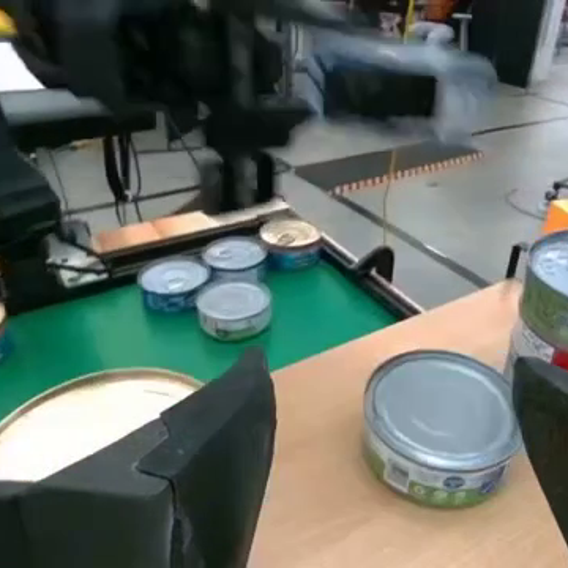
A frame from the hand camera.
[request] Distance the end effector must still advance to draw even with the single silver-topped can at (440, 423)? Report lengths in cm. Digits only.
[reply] 12.1
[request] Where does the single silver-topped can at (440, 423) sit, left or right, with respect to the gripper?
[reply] right
